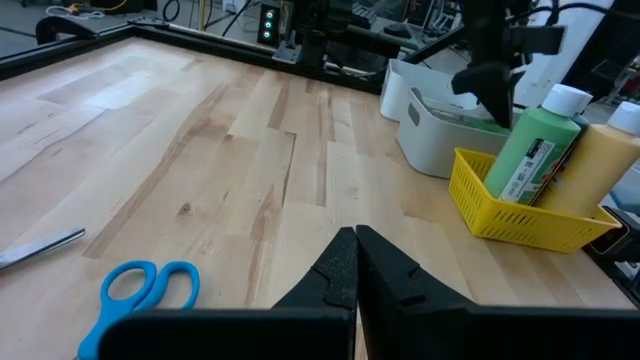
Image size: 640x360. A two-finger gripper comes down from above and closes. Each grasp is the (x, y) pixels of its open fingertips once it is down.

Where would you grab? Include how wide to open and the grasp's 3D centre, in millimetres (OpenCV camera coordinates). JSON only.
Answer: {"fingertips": [[151, 253], [155, 319]], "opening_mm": 56, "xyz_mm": [-115, 68, 218]}

